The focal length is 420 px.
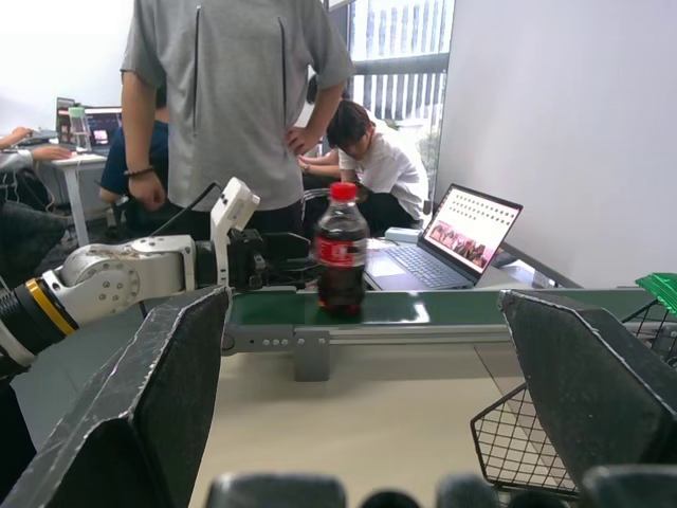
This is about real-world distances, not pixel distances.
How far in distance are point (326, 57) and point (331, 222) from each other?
0.684 m

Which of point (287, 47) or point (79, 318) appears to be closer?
point (79, 318)

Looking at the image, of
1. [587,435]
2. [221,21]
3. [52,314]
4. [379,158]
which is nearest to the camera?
[587,435]

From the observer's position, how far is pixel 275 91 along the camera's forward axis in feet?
3.181

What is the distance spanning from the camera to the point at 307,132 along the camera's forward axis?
105.1 cm

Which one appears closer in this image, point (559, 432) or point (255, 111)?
point (559, 432)

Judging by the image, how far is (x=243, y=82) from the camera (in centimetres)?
94.5

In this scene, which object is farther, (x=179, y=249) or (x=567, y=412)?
(x=179, y=249)

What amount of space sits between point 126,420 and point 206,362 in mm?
27

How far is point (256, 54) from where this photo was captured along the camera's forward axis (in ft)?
3.079

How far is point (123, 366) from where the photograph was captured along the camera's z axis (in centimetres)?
6.5

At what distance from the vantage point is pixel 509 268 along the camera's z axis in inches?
47.13

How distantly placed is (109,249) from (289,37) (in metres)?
0.755

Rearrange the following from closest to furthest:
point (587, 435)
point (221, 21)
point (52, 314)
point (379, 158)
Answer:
point (587, 435) → point (52, 314) → point (221, 21) → point (379, 158)

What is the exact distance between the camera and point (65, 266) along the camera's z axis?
0.367 metres

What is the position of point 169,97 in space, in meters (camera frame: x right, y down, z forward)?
(-0.381, -0.365, 0.970)

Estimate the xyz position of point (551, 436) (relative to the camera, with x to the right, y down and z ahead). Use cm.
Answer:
(4.4, 3.6, 8.3)

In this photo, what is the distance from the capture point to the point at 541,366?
0.086m

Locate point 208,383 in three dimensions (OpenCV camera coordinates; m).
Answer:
(-0.025, 0.026, 0.084)

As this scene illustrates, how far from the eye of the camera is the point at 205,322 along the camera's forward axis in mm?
83

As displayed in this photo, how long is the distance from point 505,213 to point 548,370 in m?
1.029

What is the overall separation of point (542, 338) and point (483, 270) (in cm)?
105.0

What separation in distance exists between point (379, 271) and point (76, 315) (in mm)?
864
